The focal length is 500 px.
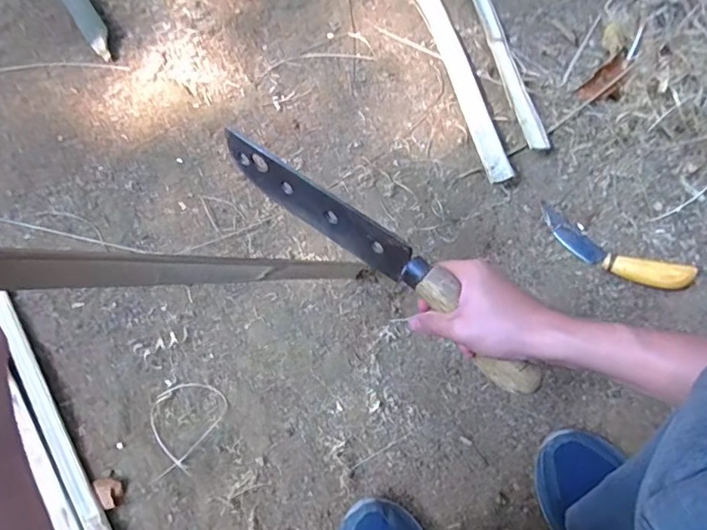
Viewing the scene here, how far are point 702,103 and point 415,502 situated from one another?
0.64 m

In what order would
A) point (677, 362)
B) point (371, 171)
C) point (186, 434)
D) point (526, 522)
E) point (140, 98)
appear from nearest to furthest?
point (677, 362) → point (526, 522) → point (186, 434) → point (371, 171) → point (140, 98)

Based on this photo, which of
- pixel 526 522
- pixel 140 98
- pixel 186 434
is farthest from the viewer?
pixel 140 98

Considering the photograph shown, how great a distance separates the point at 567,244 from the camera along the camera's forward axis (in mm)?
687

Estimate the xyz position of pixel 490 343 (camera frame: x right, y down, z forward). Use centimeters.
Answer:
(11.4, 6.6, 41.2)

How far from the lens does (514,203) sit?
0.72 m

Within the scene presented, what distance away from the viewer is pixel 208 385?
658 millimetres

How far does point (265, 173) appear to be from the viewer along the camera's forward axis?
0.50 metres

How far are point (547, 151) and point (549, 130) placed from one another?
4.2cm

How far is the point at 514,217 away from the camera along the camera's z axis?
0.71 m

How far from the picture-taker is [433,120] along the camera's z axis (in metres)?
0.78

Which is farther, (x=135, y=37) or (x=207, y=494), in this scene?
(x=135, y=37)

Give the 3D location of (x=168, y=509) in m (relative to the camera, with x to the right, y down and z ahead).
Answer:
(-0.216, 0.286, 0.609)

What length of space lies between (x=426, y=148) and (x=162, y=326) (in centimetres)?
45.1

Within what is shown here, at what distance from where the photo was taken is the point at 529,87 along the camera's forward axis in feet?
2.55

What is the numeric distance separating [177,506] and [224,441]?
0.283 feet

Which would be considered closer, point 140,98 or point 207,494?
point 207,494

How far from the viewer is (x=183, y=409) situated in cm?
65.3

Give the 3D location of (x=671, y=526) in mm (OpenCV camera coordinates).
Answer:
(142, 117, 215)

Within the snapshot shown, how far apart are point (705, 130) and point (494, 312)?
50.3 cm

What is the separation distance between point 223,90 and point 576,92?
22.01 inches

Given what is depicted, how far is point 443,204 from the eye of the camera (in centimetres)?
71.7
